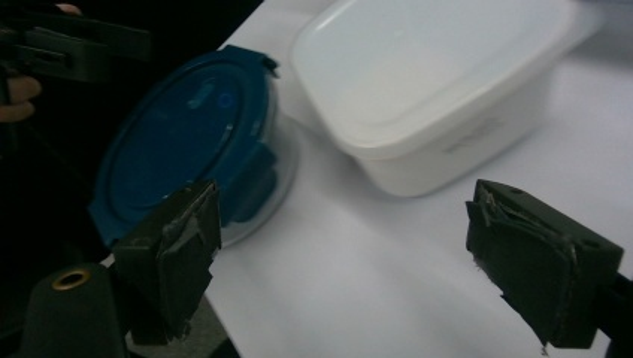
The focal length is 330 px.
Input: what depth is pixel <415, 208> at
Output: 18.2 cm.
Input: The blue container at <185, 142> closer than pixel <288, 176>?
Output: Yes.
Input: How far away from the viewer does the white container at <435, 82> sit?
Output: 13.8 cm.
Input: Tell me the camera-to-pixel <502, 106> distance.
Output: 13.9 cm.
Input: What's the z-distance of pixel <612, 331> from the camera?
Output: 5.9 cm.
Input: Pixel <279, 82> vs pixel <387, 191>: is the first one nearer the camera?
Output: No.
